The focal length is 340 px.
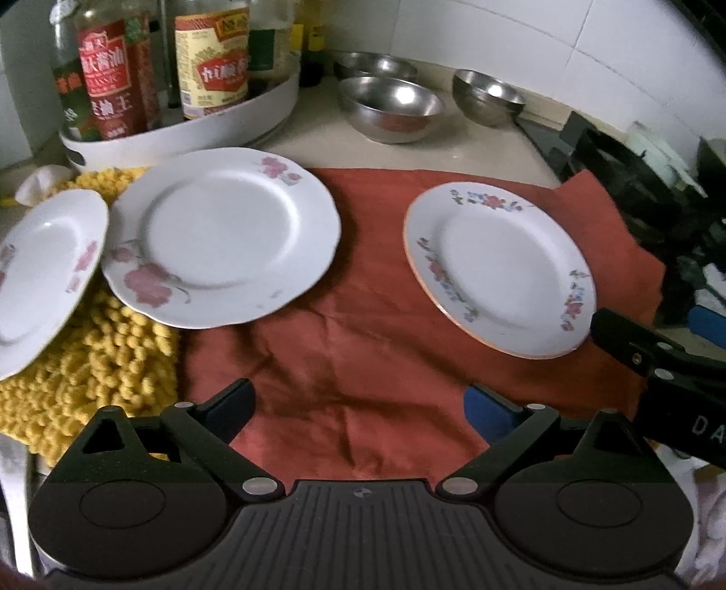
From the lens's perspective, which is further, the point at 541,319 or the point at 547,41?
the point at 547,41

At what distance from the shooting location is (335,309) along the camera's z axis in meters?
0.216

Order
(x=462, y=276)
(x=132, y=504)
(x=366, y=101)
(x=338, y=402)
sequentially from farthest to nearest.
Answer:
1. (x=366, y=101)
2. (x=462, y=276)
3. (x=338, y=402)
4. (x=132, y=504)

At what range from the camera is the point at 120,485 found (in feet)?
0.166

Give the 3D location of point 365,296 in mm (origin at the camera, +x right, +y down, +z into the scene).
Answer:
(2, -7, 225)

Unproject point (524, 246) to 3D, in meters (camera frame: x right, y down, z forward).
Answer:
(0.143, -0.053, 0.273)

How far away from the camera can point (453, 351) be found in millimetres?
214

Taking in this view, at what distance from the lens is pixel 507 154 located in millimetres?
373

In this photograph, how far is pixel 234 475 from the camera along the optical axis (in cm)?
6.4

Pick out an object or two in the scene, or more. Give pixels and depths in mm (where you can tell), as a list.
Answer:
- floral-rim plate (499, 272): 249 mm
- pink-rose plate (223, 236): 225 mm
- small plate (41, 268)
- red cloth (363, 363): 198 mm
- yellow mat (91, 363): 156 mm

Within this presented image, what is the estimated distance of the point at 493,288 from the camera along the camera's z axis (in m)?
0.240

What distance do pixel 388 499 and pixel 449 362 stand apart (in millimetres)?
160

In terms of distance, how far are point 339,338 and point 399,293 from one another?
0.054 m

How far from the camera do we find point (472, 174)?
331 millimetres

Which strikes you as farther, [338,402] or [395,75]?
[395,75]

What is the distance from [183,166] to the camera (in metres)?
0.249

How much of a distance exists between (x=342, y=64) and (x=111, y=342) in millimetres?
445

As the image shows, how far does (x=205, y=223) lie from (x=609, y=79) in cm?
71.1
